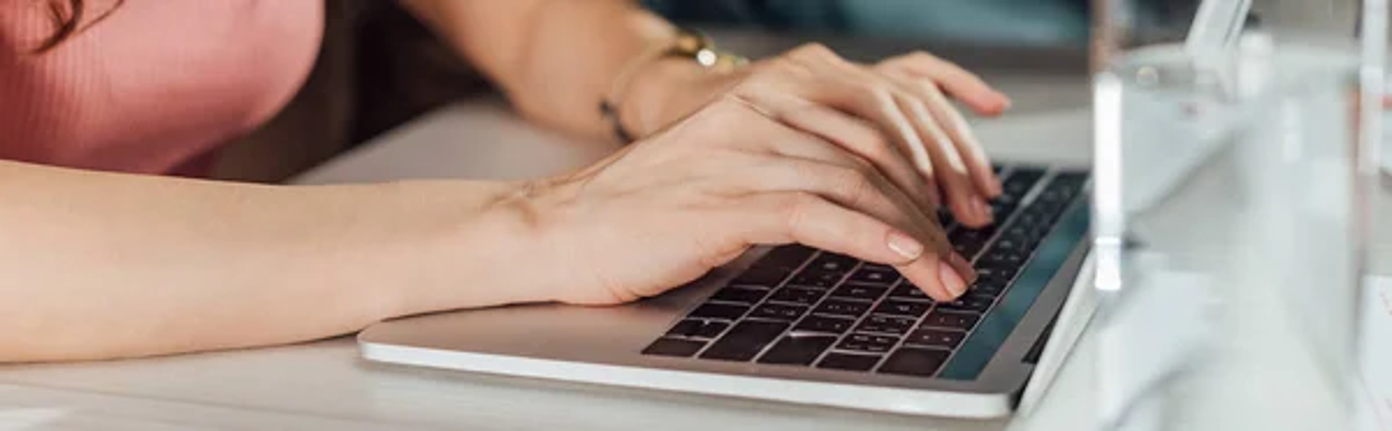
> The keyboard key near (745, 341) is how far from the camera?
It's roughly 102.3 centimeters from the lens.
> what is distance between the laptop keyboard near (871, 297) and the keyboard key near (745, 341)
I'd say 6.7 centimeters.
